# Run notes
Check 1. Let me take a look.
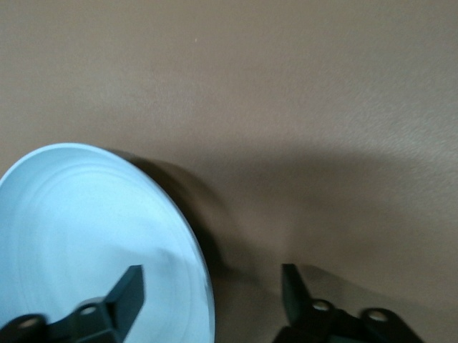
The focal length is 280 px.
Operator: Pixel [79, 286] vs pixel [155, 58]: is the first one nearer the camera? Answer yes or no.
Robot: No.
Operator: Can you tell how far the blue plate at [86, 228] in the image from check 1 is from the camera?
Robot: 20.7 cm.
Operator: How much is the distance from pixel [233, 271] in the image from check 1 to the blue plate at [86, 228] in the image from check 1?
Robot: 11.9 cm.
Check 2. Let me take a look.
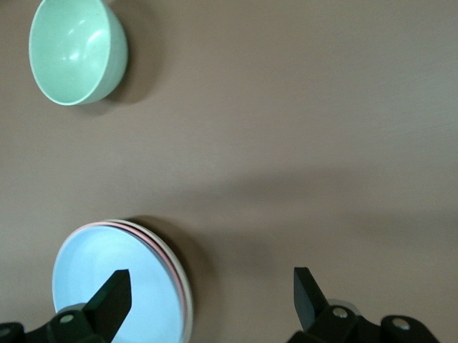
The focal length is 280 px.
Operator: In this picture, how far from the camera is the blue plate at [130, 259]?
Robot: 33.8 cm.
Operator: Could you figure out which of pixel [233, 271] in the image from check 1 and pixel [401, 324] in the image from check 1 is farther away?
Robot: Pixel [233, 271] in the image from check 1.
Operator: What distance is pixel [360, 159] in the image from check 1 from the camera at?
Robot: 13.5 cm.
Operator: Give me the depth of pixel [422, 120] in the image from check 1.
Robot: 12.4 cm.
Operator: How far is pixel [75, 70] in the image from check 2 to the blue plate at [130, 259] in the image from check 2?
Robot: 24.8 cm.
